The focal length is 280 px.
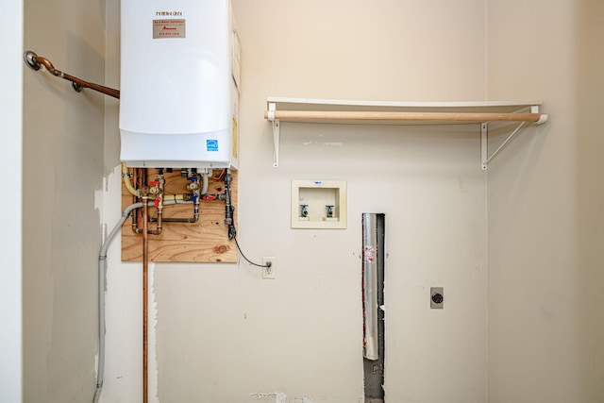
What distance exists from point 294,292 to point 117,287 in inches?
32.5

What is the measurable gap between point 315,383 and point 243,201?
0.92 meters

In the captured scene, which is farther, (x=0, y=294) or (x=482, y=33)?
(x=482, y=33)

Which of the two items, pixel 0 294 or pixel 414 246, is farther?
pixel 414 246

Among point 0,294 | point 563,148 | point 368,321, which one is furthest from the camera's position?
point 368,321

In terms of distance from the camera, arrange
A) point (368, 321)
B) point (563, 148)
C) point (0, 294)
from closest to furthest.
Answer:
point (0, 294) → point (563, 148) → point (368, 321)

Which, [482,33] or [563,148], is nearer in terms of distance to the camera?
[563,148]

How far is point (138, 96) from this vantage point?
996 millimetres

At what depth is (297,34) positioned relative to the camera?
51.9 inches

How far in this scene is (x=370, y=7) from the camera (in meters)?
1.33

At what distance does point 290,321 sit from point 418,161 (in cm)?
98

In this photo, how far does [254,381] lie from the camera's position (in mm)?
1299

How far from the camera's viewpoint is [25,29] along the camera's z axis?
89cm

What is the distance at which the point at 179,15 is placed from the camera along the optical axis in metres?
0.99

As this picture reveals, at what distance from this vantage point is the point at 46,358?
38.4 inches

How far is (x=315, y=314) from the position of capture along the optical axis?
1.32 meters

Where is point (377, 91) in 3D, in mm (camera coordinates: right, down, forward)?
(364, -528, 1328)

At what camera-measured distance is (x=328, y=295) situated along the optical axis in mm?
1319

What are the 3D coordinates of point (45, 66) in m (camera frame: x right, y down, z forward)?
(-0.86, -0.45, 0.93)

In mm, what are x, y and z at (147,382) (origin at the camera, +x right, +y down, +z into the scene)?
(-700, 822, 1259)

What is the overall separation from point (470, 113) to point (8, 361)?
185 cm

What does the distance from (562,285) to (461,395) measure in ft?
2.35

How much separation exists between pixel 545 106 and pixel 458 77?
1.30 ft
